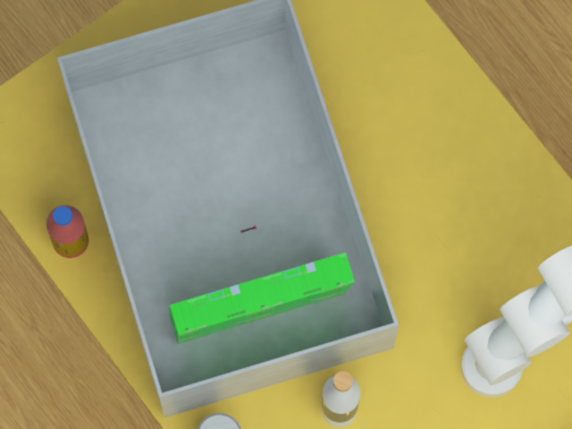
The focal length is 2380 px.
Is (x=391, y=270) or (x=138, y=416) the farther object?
(x=138, y=416)

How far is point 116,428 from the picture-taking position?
482.0cm

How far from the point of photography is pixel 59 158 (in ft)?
13.34

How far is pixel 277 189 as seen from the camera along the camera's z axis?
4.05 m

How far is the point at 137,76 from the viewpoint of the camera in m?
4.11

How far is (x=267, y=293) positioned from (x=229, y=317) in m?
0.07

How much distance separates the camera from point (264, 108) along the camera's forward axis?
161.03 inches

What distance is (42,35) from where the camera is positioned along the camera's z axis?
505.3 cm

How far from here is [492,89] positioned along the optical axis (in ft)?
13.46

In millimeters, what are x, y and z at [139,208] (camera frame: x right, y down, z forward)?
(-249, -10, 4040)

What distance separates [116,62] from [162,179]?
214mm

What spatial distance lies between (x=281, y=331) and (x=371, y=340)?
0.19 m

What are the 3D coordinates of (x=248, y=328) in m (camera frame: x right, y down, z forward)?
(-0.062, 0.191, 3.983)

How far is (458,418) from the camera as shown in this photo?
3945 millimetres

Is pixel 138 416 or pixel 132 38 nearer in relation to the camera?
pixel 132 38

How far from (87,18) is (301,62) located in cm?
114.3
